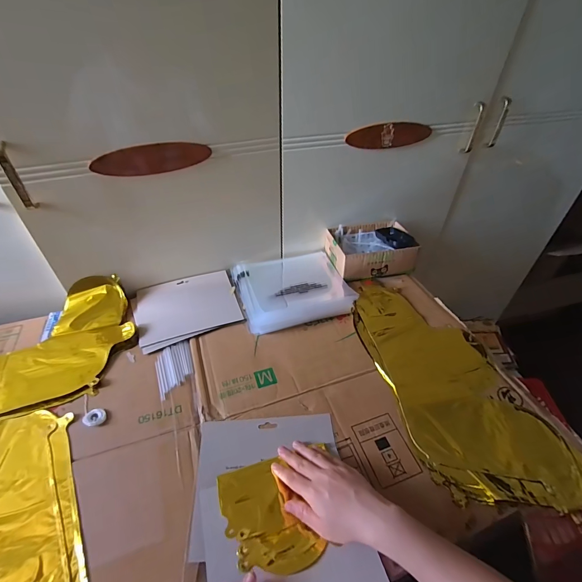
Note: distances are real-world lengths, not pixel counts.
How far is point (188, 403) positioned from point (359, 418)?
273 millimetres

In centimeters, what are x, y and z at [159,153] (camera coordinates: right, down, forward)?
(-22.7, -23.7, 56.7)

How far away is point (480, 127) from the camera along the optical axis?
0.74 metres

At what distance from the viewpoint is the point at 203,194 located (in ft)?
2.25

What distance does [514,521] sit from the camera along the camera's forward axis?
2.116 feet

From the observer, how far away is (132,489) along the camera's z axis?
433mm

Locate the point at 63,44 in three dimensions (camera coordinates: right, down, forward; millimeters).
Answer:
(-379, -410, 547)

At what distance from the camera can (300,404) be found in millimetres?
530

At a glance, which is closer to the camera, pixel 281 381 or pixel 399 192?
pixel 281 381

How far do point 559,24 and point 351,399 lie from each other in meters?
1.19

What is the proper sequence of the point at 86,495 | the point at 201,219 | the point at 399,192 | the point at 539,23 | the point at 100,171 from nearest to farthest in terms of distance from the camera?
1. the point at 86,495
2. the point at 100,171
3. the point at 201,219
4. the point at 399,192
5. the point at 539,23

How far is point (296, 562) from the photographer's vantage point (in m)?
0.39

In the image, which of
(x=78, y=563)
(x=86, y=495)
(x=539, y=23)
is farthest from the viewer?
(x=539, y=23)

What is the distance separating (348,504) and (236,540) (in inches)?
5.69

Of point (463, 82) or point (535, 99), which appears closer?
point (463, 82)

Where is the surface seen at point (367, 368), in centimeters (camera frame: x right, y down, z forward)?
(13.4, 13.7, 57.7)

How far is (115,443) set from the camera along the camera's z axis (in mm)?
479

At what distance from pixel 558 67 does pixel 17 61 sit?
52.56 inches

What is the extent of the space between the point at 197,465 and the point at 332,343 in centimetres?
29.8

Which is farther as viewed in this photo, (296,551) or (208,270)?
(208,270)

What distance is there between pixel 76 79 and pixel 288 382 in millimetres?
641

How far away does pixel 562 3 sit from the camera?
909 mm

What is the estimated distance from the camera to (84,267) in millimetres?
647
